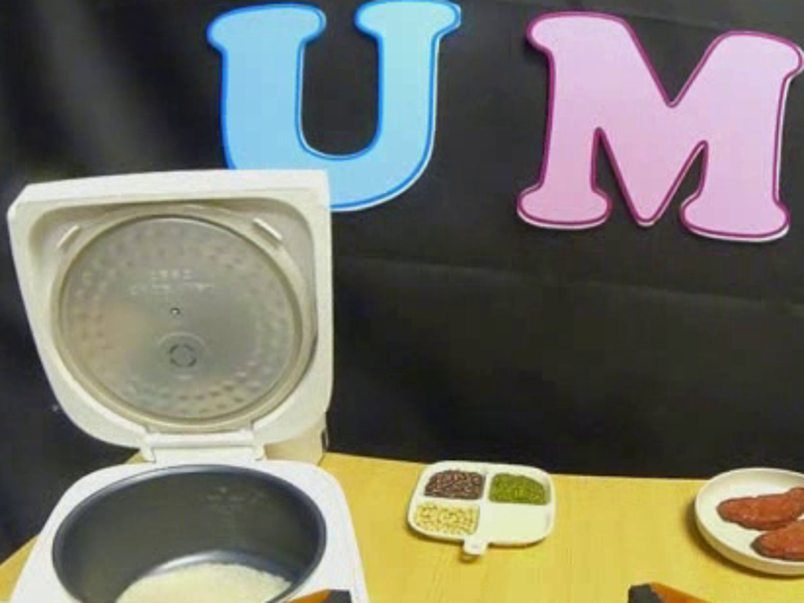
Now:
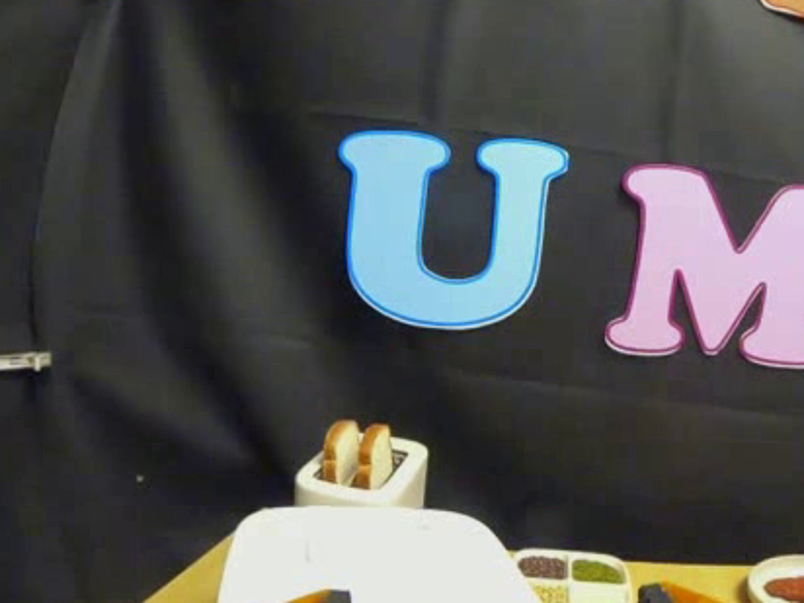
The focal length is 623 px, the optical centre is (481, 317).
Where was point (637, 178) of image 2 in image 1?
[543, 28]
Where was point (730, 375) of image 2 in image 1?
[672, 250]
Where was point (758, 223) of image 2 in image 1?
[693, 73]
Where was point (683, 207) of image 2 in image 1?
[601, 58]
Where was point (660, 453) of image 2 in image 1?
[591, 347]
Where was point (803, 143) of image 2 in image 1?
out of view
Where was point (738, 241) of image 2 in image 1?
[670, 93]
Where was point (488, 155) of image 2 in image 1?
[369, 17]
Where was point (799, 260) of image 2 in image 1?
[746, 115]
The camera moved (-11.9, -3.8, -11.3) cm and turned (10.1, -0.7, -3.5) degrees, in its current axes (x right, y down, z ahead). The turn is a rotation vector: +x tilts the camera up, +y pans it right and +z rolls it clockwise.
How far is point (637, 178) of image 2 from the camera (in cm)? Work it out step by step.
In image 1: (543, 28)
Lens distortion: too large to triangulate
Depth by eye ≈ 85.3 cm
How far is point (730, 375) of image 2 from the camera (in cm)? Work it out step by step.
In image 1: (672, 250)
Lens distortion: too large to triangulate
Depth by eye ≈ 83.9 cm
